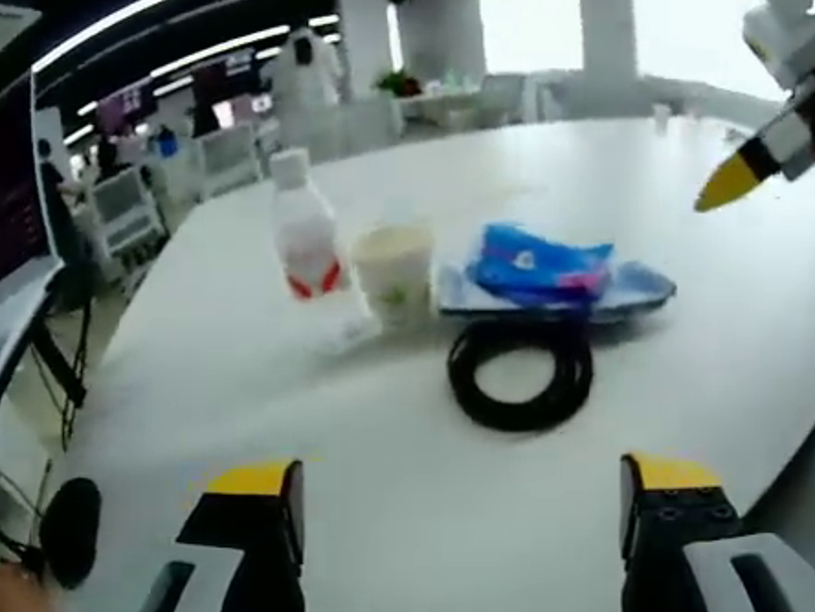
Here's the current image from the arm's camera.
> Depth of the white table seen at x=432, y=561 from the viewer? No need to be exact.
About 179 millimetres.
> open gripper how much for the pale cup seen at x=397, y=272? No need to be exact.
My estimate is 61 millimetres.
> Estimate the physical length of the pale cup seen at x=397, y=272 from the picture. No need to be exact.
I'd put the pale cup seen at x=397, y=272 at 94 millimetres.
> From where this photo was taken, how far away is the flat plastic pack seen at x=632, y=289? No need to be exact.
It's roughly 332 millimetres from the lens.
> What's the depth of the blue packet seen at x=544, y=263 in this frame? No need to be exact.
Estimated at 369 millimetres.
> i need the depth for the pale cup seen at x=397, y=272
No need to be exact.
The depth is 312 millimetres.
